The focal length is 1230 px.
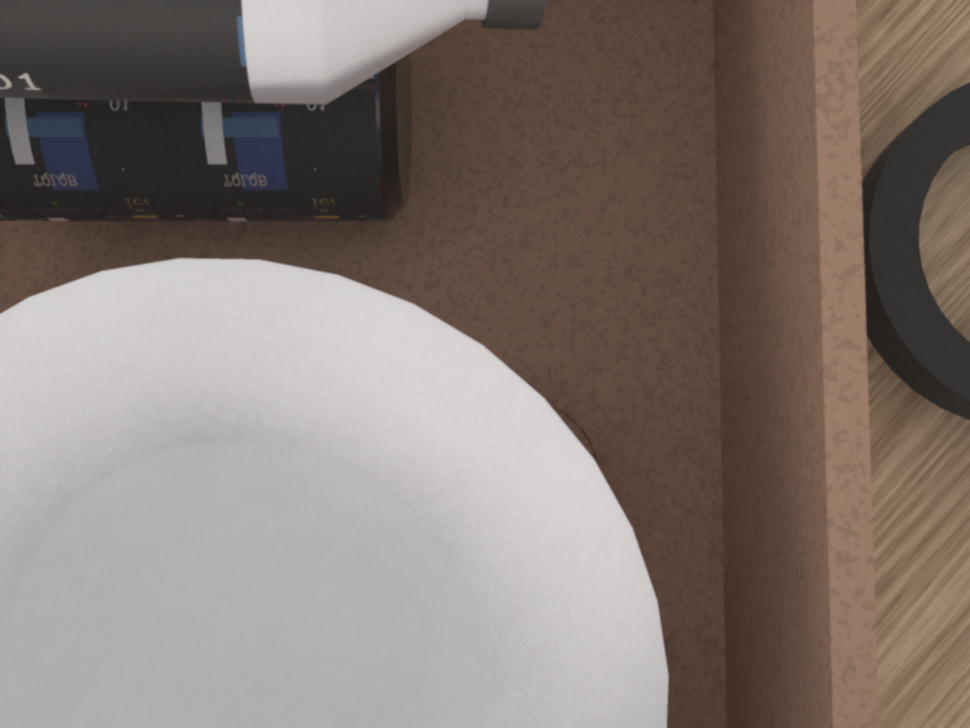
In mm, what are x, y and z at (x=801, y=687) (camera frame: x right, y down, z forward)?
(70, 71, 271)

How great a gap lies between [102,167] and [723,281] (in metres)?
0.179

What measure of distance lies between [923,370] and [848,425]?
113 mm

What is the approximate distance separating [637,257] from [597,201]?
0.069 feet

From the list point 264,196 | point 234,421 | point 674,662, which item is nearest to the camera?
point 234,421

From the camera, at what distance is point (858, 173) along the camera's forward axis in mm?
258

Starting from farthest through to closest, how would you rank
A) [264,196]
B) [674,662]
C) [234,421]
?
[674,662], [264,196], [234,421]

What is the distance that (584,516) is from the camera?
25.8cm

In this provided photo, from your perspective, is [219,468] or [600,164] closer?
[219,468]

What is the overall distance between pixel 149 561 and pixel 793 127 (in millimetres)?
176

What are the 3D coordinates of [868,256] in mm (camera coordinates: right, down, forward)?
(111, -31, 355)

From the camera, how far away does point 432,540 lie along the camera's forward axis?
0.272 metres

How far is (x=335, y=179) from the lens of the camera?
0.325 metres

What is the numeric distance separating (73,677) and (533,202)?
190 millimetres

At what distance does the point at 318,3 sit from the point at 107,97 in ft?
0.192

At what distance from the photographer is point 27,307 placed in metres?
0.257

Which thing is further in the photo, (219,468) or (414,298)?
(414,298)

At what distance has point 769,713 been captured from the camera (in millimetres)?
303

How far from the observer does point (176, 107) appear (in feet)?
1.035

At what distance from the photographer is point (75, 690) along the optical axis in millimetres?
281

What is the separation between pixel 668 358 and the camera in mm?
372

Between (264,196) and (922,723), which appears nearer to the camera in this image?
(264,196)

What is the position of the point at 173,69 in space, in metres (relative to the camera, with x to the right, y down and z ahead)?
(-0.068, -0.064, 0.267)
